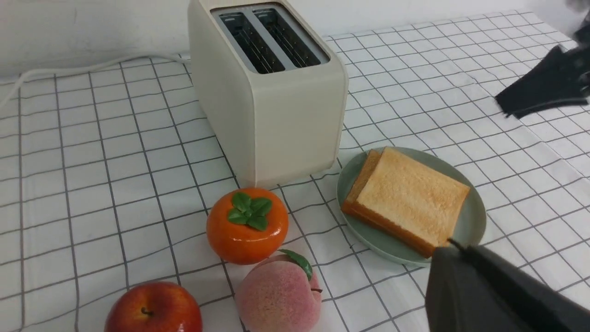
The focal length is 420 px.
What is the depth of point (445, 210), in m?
0.475
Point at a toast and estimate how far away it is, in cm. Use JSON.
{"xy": [408, 201], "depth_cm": 47.6}
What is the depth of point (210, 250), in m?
0.450
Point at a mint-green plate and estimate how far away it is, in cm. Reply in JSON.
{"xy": [381, 243], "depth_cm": 46.5}
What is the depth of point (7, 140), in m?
0.534
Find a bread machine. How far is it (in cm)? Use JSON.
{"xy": [271, 77], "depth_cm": 40.2}
